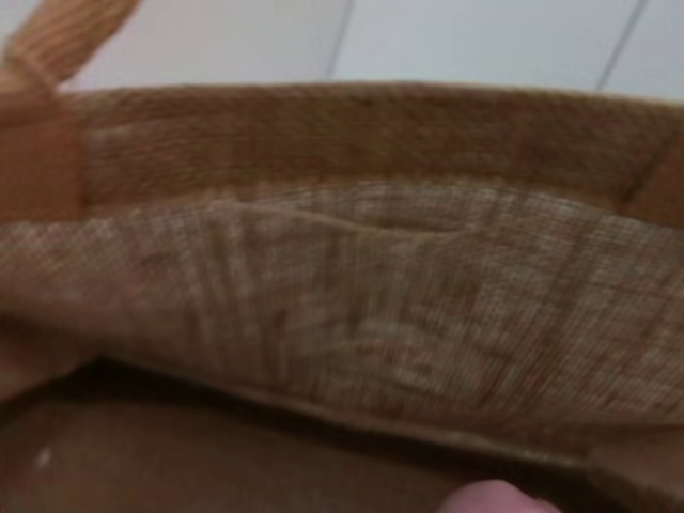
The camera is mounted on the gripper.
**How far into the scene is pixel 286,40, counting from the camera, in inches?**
18.8 in.

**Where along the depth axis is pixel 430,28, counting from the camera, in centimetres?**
46.3 cm.

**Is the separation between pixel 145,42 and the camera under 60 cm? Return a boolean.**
True

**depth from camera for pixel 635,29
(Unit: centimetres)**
44.2 cm.

